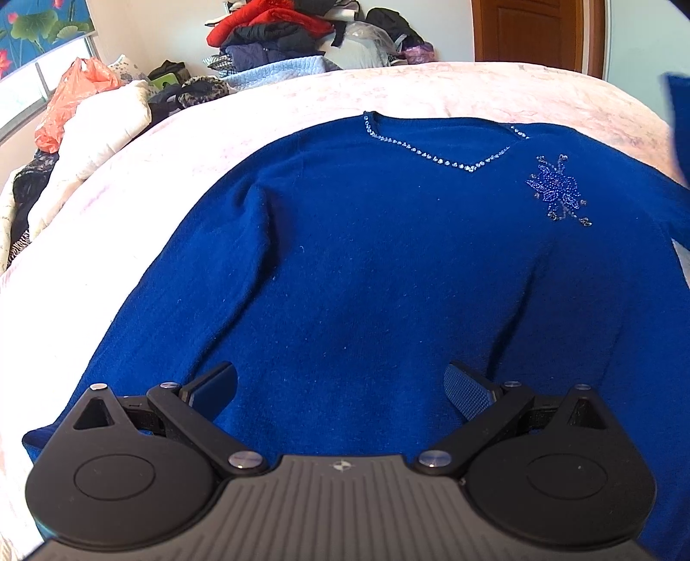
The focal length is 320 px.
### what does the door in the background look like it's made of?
brown wood, it seems

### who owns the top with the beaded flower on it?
can't tell from the photo

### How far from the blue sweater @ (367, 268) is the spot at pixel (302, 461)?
Estimated: 0.176 m.

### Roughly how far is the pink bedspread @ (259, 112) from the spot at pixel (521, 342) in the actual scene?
~0.549 m

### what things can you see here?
a blue top, a bed, piles of clothes, an orange plastic bag, a door, a flowery picture and a black gripper

